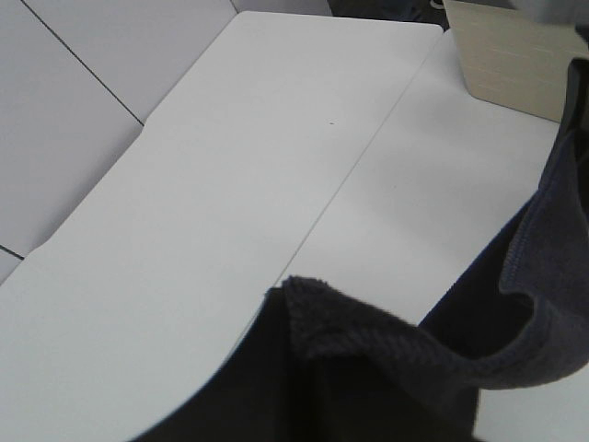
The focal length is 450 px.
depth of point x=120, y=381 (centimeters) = 72.8
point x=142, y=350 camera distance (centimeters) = 74.4
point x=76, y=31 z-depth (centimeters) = 92.7
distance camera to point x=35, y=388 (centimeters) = 79.6
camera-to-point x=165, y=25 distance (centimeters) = 106.3
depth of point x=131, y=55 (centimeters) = 102.7
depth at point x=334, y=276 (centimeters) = 66.9
